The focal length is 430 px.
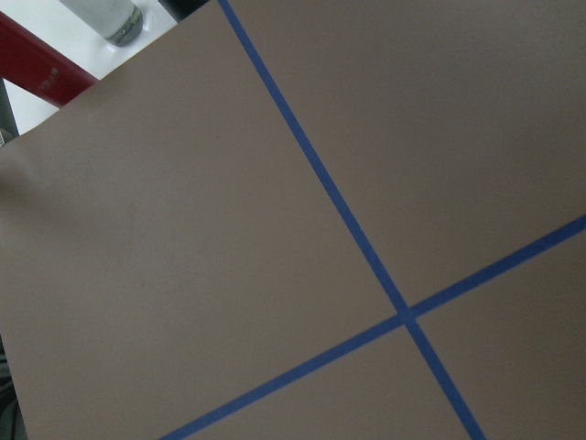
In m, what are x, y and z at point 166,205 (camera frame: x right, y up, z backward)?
(-0.131, 0.017, -0.437)

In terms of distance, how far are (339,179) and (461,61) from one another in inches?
5.86

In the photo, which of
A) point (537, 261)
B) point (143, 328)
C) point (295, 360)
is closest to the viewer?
point (537, 261)

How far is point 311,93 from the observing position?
0.414 metres

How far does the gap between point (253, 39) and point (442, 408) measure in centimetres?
38.8

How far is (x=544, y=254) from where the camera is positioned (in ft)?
1.075

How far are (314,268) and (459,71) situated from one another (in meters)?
0.215

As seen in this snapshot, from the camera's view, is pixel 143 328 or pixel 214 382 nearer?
pixel 214 382

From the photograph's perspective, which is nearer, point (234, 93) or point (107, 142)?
point (234, 93)

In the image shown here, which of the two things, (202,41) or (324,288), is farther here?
(202,41)

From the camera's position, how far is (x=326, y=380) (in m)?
0.357

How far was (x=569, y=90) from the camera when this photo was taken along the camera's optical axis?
34.6cm

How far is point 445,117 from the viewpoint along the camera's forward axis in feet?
1.218

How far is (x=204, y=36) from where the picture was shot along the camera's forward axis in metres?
0.467

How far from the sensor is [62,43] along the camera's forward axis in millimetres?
659

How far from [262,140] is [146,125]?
13.9 cm

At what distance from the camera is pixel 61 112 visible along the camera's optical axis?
1.657 feet

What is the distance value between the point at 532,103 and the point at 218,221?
0.969 ft

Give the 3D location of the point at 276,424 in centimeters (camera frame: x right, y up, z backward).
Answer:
(-1.5, -17.2, -36.2)

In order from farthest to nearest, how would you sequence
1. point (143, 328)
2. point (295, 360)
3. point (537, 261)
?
point (143, 328), point (295, 360), point (537, 261)

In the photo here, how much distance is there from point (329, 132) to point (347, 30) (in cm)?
10.6

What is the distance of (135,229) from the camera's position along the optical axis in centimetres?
44.2

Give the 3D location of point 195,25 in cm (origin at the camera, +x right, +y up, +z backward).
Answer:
(-10.9, 21.9, -47.3)
